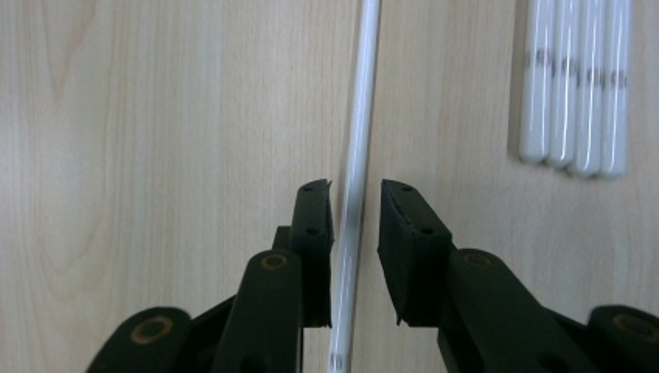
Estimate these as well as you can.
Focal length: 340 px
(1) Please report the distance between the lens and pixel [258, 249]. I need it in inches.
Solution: around 5.1 inches
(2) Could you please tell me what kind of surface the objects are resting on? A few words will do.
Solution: A light wood-grain surface
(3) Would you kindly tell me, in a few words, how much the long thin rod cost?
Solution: Can't tell from the photo
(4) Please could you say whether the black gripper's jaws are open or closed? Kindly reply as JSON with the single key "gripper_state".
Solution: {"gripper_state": "open"}
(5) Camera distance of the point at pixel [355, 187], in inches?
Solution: around 4.8 inches
